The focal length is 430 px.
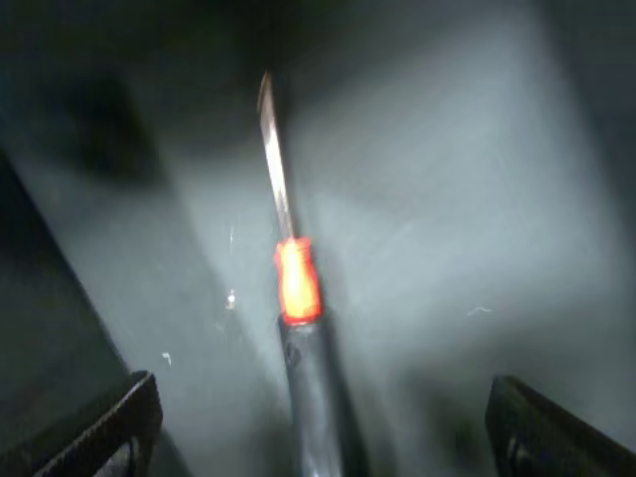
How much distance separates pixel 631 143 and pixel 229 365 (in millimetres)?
140

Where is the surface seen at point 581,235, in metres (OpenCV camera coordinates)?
(0.081, -0.001, 0.130)

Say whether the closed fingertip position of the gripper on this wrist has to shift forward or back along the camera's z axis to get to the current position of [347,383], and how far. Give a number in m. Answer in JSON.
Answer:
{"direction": "forward", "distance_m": 0.055}

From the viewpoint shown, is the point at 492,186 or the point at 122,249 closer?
the point at 492,186

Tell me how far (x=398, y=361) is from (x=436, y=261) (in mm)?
37

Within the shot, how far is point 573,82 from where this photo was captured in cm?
12.0

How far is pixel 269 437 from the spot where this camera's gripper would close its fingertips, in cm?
7.7

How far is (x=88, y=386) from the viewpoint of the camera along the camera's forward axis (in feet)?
0.46

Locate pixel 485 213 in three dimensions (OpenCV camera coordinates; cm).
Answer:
(5.2, -0.8, 13.3)

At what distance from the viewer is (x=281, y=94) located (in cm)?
13.4

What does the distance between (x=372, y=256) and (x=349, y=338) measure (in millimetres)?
30

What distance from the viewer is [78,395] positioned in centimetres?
13.7

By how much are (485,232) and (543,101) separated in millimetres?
42

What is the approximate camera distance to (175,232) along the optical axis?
0.482ft

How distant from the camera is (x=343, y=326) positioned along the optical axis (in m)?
0.15

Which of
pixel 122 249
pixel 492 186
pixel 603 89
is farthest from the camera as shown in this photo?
pixel 122 249

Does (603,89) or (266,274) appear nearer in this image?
(603,89)

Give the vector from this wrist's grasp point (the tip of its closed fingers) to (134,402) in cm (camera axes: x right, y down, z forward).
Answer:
(-3.7, -0.3, -1.2)

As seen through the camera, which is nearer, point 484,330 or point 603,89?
point 603,89

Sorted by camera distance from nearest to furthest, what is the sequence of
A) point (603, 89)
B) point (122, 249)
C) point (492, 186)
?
point (603, 89)
point (492, 186)
point (122, 249)

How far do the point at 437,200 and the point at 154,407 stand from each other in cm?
9.7

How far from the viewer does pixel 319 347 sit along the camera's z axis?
0.13m

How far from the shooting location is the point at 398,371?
0.482 feet

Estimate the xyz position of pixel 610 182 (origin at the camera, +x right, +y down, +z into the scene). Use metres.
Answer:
(0.085, -0.016, 0.123)

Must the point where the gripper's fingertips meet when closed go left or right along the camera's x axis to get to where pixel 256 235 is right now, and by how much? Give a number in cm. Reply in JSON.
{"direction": "left", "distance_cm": 2.2}

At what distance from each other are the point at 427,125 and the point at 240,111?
0.06 metres

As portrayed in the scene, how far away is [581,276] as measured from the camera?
0.13 m
